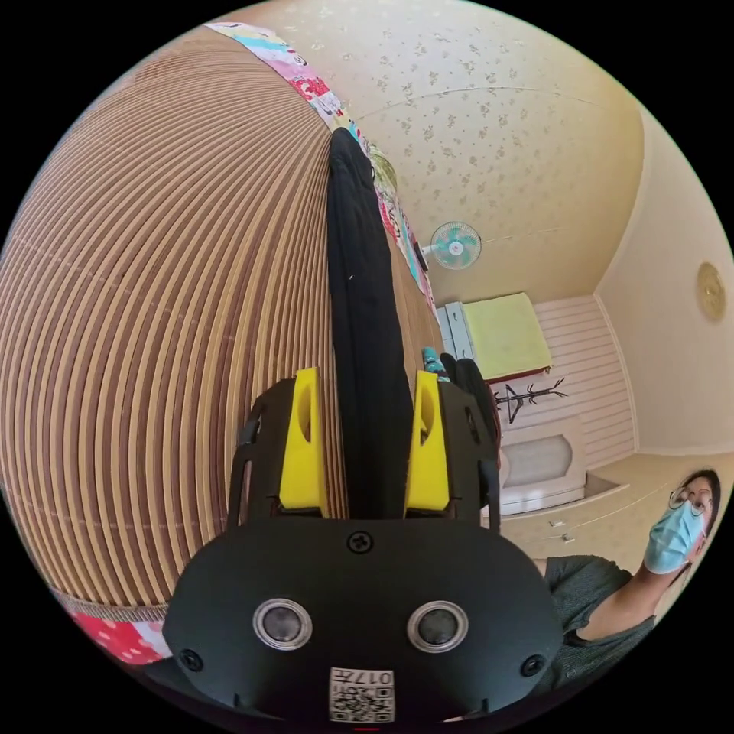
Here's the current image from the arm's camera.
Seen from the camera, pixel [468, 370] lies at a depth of 0.769 meters.
